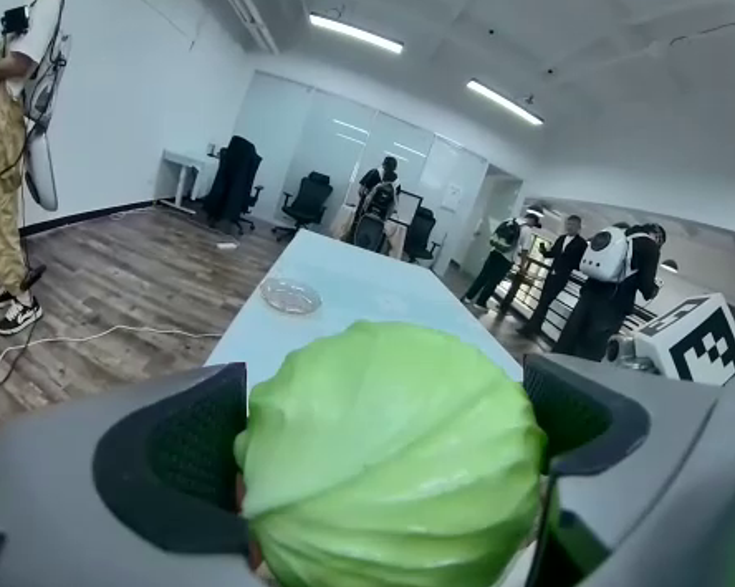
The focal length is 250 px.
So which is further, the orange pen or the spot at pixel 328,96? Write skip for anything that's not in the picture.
skip
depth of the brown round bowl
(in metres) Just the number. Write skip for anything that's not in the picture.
skip
